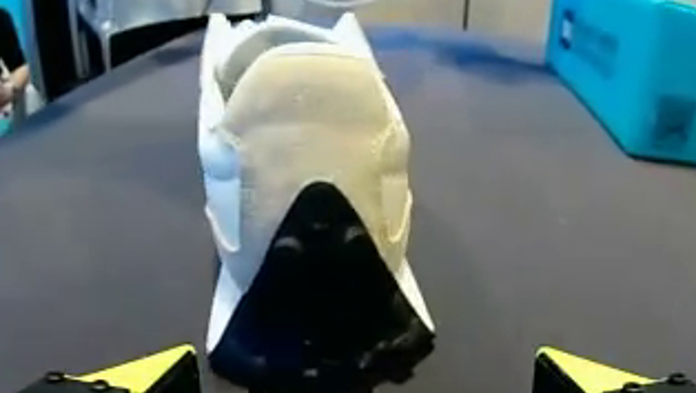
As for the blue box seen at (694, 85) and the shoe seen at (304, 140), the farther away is the blue box.
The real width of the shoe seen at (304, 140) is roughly 0.069m.
